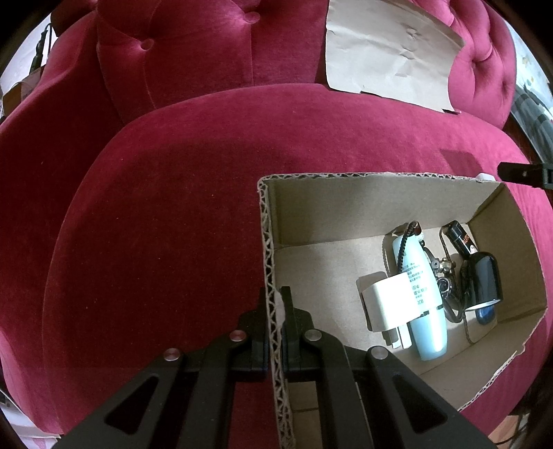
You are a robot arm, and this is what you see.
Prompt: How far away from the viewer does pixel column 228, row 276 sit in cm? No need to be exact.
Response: 14 cm

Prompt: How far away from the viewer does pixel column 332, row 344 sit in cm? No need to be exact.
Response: 7 cm

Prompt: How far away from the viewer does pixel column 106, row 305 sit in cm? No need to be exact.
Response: 13 cm

